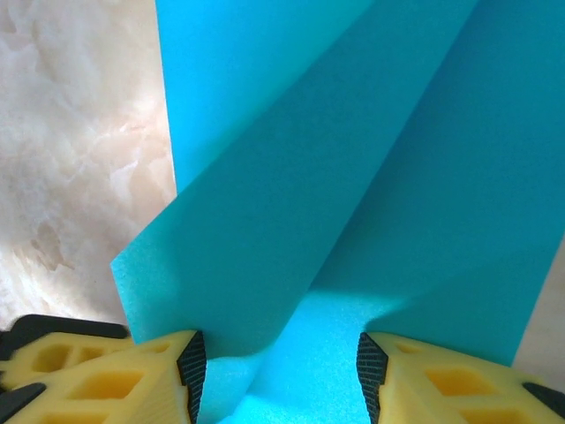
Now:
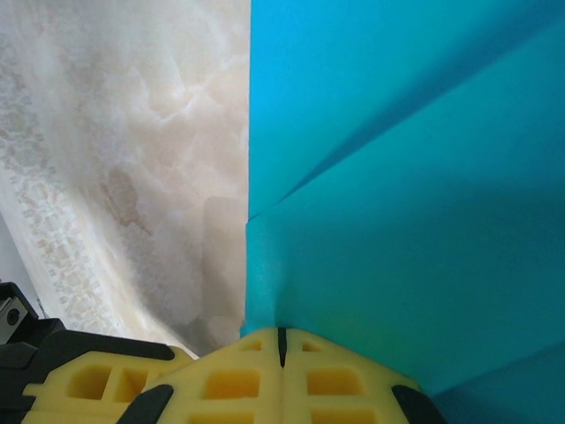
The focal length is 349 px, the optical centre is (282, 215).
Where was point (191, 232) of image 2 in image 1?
[97, 253]
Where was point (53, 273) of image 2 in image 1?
out of view
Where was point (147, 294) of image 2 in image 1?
hidden
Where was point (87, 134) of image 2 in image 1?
[18, 203]
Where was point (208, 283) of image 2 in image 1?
[115, 289]
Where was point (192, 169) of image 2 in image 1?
[90, 206]
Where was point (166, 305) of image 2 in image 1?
hidden
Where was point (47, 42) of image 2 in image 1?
out of view
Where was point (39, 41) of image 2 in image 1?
out of view
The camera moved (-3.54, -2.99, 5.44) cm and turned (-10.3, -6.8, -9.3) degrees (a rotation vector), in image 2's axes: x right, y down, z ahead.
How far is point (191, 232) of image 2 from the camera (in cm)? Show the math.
Same point in image 1: (97, 253)
Lens distortion: small
With the camera's turn undone = (97, 253) rotated by (10.3, 6.8, 9.3) degrees = (148, 164)
Shift in y = 164 − 232 = -68 px
Pixels from centre = 164 − 215 = -51 px
Depth = (focal length × move down − pixels from centre × move ahead) / shift = (349 × (-2.99) − (-51) × 5.44) / (-68) = (-1043.51 − (-277.44)) / (-68) = -766.07 / (-68) = 11.3 cm
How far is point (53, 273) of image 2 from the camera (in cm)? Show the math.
Same point in image 1: out of view, so can't triangulate
Estimated depth ≈ 36.7 cm
